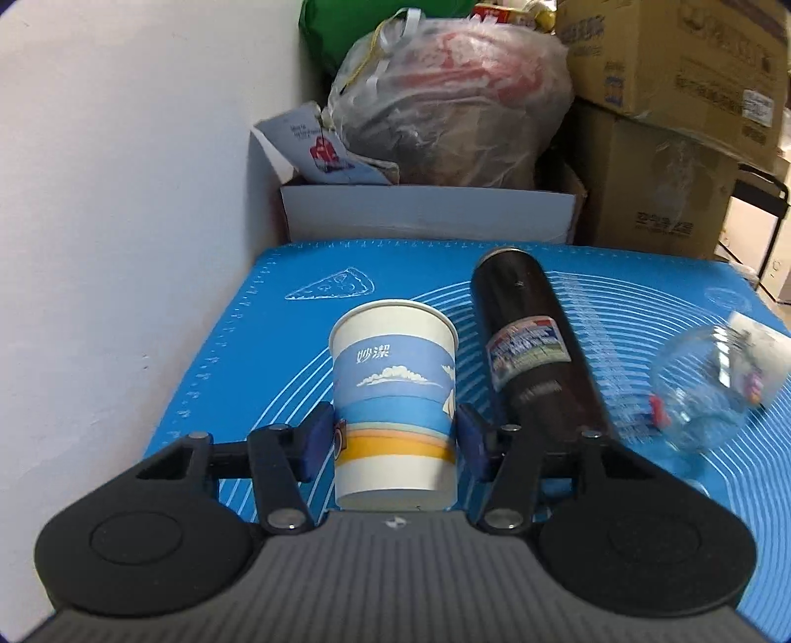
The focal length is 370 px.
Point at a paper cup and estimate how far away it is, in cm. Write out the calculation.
Pixel: (394, 349)
Endpoints: (334, 405), (454, 405)
Size in the image = 454 - 334 = 120 px
True size ~ 4.8 cm
Distance from the camera = focal length * true size / size in the image = 370 * 4.8 / 120 = 14.8 cm
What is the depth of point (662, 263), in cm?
38.7
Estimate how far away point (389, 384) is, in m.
0.14
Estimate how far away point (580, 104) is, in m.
0.46
